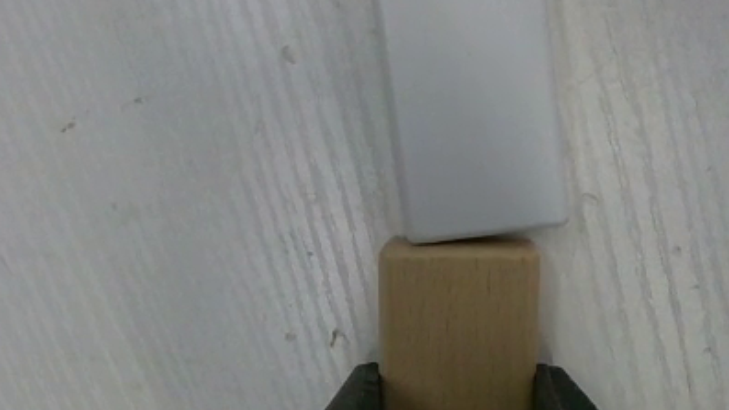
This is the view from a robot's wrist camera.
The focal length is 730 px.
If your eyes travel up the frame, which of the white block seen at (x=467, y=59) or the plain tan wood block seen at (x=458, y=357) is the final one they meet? The white block
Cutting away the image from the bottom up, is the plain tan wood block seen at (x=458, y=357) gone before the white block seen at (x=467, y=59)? Yes
